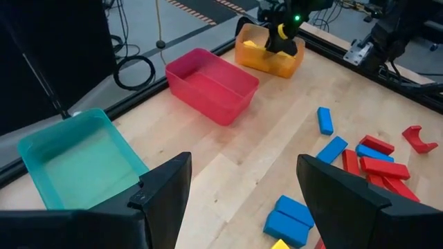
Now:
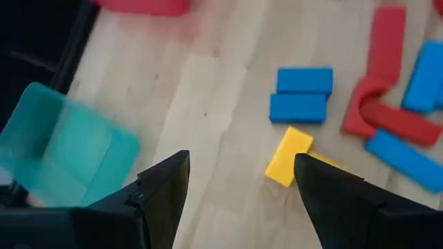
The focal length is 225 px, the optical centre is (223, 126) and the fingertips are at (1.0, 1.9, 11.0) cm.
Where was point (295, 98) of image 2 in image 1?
[288, 220]
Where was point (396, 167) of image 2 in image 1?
out of view
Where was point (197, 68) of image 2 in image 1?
[222, 165]
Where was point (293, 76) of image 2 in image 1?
[290, 203]
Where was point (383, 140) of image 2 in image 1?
out of view
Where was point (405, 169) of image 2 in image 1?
out of view
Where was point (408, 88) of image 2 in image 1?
out of view
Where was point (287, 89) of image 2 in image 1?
[284, 211]
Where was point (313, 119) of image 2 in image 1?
[297, 241]
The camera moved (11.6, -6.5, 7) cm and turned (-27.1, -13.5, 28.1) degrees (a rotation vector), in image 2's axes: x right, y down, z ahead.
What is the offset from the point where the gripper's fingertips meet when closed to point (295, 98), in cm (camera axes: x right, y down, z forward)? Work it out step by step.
Match in image 1: (288, 220)
Lens distortion: small
Without the rotation = (288, 220) rotated by (27.1, 13.5, -28.1) degrees = (359, 59)
Disparity in x = 359 − 295 = 64 px
Pixels from centre = 359 − 223 = 136 px
Depth = (focal length × move right − pixels from centre × move ahead) ÷ disparity = (225 × 11.6 − 136 × 7) ÷ 64 = (2610 − 952) ÷ 64 = 1658 ÷ 64 = 25.9 cm
Right of the camera = (x − centre x) × depth ÷ focal length = (295 − 223) × 25.9 ÷ 225 = 8.3 cm
Down from the camera = (y − centre y) × depth ÷ focal length = (98 − 126) × 25.9 ÷ 225 = -3.2 cm
From the fingertips = (right, down, depth) − fingertips = (8.3, -3.2, 25.9) − (1.0, 1.9, 11.0) = (7.3, -5.1, 14.9) cm
Would the fingertips close on that exact spot? no
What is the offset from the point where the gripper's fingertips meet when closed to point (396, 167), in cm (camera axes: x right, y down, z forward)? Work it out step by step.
Match in image 1: out of view, so can't triangulate
Depth by eye ≈ 22.7 cm
Right of the camera ≈ 17.7 cm
Down from the camera ≈ 4.2 cm
From the fingertips = (right, down, depth) − fingertips = (17.7, 4.2, 22.7) − (1.0, 1.9, 11.0) = (16.7, 2.3, 11.7) cm
Would the fingertips close on that exact spot? no
